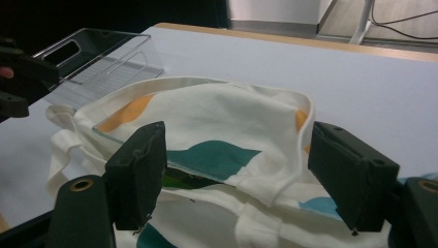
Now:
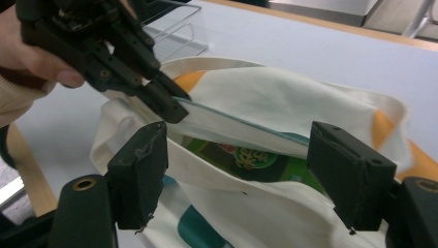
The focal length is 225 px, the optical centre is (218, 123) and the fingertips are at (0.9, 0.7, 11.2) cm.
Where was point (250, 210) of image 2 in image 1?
[196, 215]
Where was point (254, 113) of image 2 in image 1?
[200, 126]
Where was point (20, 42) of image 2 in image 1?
out of view
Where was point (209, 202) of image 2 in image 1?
[160, 214]
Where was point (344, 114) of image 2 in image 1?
[275, 117]
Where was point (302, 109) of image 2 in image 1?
[241, 117]
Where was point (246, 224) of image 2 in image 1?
[195, 230]
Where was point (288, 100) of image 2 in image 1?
[228, 111]
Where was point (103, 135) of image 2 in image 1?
[56, 166]
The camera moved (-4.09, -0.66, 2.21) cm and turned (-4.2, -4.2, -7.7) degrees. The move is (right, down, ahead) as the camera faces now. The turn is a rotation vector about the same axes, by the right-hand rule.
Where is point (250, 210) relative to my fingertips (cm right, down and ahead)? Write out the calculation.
Same point in image 1: (196, 215)
Lens distortion: small
Without the rotation = (196, 215) rotated by (4.2, 4.2, 7.7) degrees = (202, 193)
Disparity in x = 202 - 250 = -48 px
Pixels from centre = 202 - 218 = -16 px
Depth = (focal length * move right - pixels from centre * move ahead) / disparity = (225 * (-4.09) - (-16) * 2.21) / (-48) = (-920.25 - (-35.36)) / (-48) = -884.89 / (-48) = 18.4 cm
Right of the camera = (x - centre x) * depth / focal length = (250 - 218) * 18.4 / 225 = 2.6 cm
Down from the camera = (y - centre y) * depth / focal length = (210 - 123) * 18.4 / 225 = 7.1 cm
Offset = (right, down, depth) - fingertips = (2.6, 7.1, 18.4) - (0.9, 0.7, 11.2) = (1.7, 6.4, 7.2) cm
Between the fingers? no
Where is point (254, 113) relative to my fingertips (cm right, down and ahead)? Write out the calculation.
Same point in image 1: (200, 126)
Lens distortion: small
Without the rotation = (200, 126) rotated by (4.2, 4.2, 7.7) degrees = (217, 108)
Disparity in x = 217 - 254 = -37 px
Pixels from centre = 217 - 218 = -1 px
Depth = (focal length * move right - pixels from centre * move ahead) / disparity = (225 * (-4.09) - (-1) * 2.21) / (-37) = (-920.25 - (-2.21)) / (-37) = -918.04 / (-37) = 24.8 cm
Right of the camera = (x - centre x) * depth / focal length = (254 - 218) * 24.8 / 225 = 4.0 cm
Down from the camera = (y - centre y) * depth / focal length = (113 - 123) * 24.8 / 225 = -1.1 cm
Offset = (right, down, depth) - fingertips = (4.0, -1.1, 24.8) - (0.9, 0.7, 11.2) = (3.1, -1.8, 13.6) cm
Between the fingers? no
